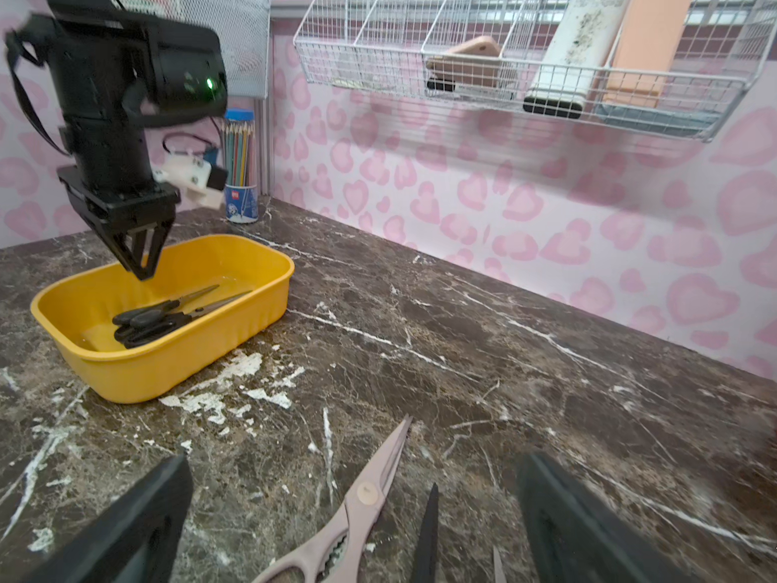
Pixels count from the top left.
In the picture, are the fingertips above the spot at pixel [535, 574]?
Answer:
yes
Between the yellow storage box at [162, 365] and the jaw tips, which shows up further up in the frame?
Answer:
the yellow storage box at [162, 365]
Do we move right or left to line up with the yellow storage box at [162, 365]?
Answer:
left
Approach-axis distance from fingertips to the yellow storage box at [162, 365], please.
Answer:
approx. 6.8 inches
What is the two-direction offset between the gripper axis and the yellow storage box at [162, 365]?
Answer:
left 6.6 inches, down 4.2 inches
